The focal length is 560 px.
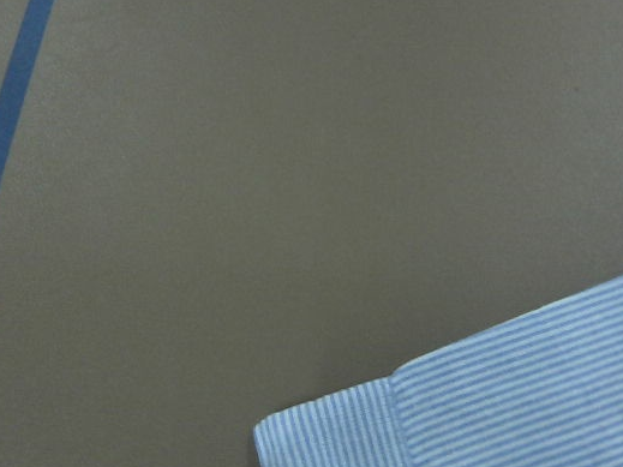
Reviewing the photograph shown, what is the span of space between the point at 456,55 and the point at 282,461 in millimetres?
153

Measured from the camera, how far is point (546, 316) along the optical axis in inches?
6.90

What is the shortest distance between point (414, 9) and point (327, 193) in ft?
0.275

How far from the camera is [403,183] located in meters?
0.193

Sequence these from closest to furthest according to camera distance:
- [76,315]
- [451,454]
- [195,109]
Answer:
1. [451,454]
2. [76,315]
3. [195,109]

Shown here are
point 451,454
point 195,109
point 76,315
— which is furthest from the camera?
point 195,109

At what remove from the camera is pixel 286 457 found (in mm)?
163

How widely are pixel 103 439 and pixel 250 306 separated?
0.059 meters

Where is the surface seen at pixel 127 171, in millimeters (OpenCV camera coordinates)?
(-65, -22, 199)

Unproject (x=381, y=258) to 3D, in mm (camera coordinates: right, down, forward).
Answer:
(23, 8, 185)

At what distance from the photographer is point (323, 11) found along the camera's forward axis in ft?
0.706

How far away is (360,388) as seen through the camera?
0.171 meters

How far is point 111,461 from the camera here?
0.170 meters

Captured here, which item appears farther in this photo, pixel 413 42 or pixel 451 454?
pixel 413 42

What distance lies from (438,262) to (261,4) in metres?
0.122

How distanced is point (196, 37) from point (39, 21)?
6.5cm

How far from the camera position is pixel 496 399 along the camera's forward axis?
16.8 cm

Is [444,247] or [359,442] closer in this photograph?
[359,442]

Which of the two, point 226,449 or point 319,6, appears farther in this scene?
point 319,6

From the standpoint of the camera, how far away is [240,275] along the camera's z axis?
186 millimetres

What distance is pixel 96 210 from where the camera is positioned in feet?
0.638

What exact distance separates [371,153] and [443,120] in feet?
0.095

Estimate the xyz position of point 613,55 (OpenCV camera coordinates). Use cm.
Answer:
(11.2, -6.6, 20.4)
